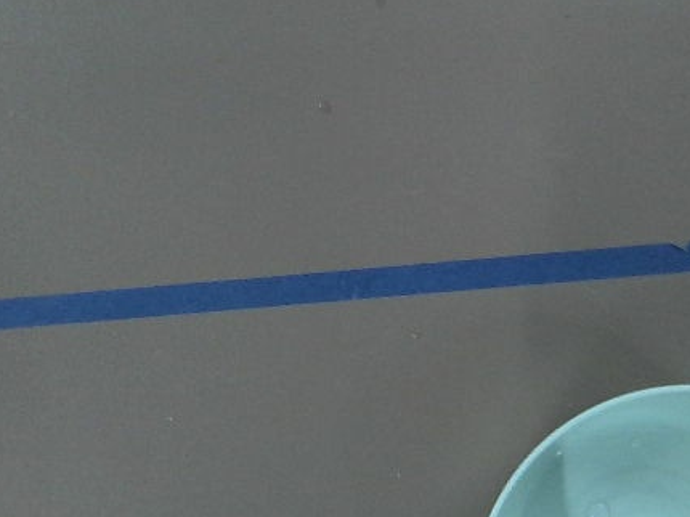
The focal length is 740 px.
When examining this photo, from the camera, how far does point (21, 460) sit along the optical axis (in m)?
0.258

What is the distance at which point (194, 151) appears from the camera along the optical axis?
0.258 metres

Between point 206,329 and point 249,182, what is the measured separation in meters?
0.052

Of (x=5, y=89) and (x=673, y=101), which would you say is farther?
(x=5, y=89)

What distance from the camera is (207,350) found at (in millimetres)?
254

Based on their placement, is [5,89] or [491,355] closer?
[491,355]

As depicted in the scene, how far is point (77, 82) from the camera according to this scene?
0.263m

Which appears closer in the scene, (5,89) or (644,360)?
(644,360)

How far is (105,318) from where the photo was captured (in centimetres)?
25.8

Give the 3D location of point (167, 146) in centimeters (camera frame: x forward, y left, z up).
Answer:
(25.9, 5.9, 3.7)

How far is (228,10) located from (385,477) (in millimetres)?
166

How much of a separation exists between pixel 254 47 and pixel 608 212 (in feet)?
0.429

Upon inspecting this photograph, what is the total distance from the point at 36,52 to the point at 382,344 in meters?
0.154

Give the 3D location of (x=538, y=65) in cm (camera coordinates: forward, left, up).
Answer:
(24.8, -6.4, 6.4)

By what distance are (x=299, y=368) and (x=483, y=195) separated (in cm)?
8.5

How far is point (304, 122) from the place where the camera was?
0.836 ft

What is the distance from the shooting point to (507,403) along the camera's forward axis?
0.243 meters

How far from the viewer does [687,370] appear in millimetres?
238

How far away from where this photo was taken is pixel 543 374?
9.53 inches

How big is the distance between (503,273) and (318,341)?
2.59 inches

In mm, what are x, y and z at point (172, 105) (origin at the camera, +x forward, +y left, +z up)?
(260, 58, 51)
